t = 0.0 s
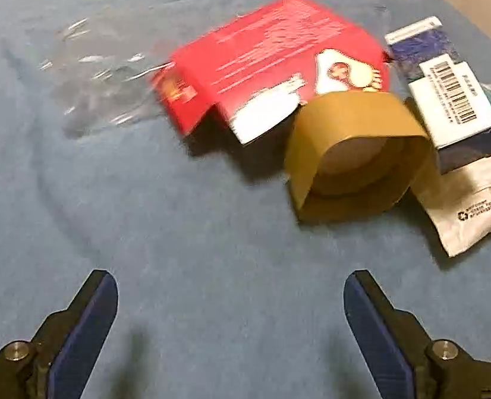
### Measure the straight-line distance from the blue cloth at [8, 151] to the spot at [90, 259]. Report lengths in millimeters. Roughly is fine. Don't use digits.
Ninety-nine millimetres.

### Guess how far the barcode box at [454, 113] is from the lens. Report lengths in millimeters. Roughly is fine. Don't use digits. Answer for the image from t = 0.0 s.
One hundred fifty millimetres.

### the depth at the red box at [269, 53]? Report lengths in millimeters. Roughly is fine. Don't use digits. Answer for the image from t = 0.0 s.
Two hundred one millimetres.

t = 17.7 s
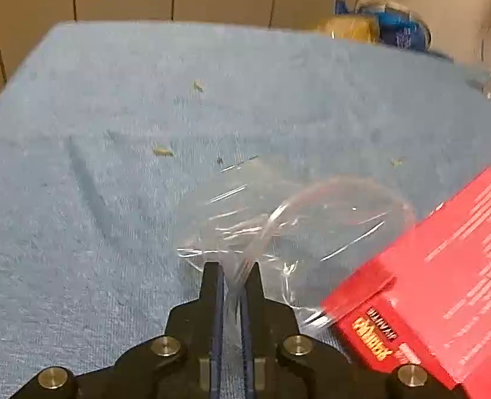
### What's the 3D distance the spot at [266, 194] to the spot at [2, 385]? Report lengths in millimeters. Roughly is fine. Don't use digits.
One hundred seventy-two millimetres.

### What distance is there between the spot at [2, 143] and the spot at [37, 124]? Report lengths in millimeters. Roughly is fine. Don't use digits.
Thirty millimetres.

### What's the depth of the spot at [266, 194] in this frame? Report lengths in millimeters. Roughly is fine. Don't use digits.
Two hundred fourteen millimetres.

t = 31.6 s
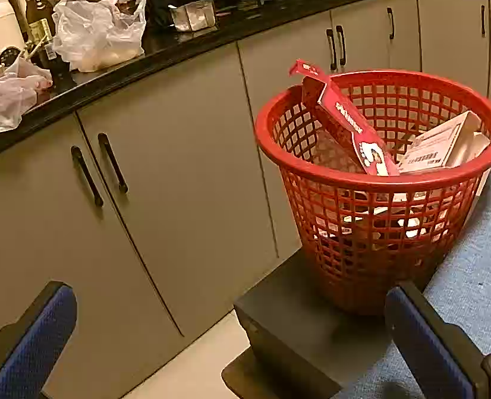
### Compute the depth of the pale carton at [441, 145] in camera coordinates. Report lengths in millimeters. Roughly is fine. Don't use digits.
Two hundred fifty-four millimetres.

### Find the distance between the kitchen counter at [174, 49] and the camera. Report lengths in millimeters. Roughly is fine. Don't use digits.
Six hundred fifty-four millimetres.

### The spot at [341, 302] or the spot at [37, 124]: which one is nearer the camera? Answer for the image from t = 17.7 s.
The spot at [341, 302].

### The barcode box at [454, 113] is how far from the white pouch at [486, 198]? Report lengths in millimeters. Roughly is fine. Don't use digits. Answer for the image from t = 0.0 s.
Sixty-eight millimetres.

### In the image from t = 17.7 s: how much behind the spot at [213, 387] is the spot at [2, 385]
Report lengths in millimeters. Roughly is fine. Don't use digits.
Forty millimetres.

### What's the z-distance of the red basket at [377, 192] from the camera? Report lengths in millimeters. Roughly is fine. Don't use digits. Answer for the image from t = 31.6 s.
Two hundred five millimetres.

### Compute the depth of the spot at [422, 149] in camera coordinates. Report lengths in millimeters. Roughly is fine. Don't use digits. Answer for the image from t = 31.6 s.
Two hundred ninety-five millimetres.

